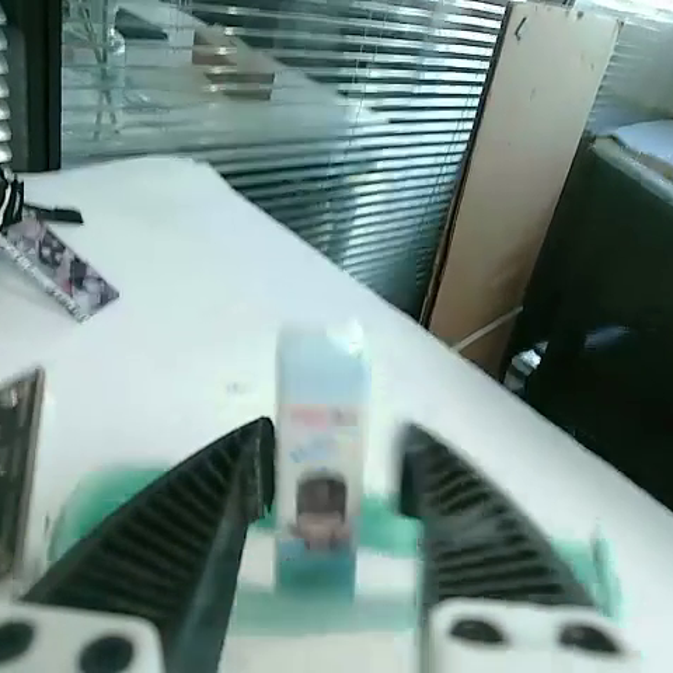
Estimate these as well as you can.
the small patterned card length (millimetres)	85
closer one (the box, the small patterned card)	box
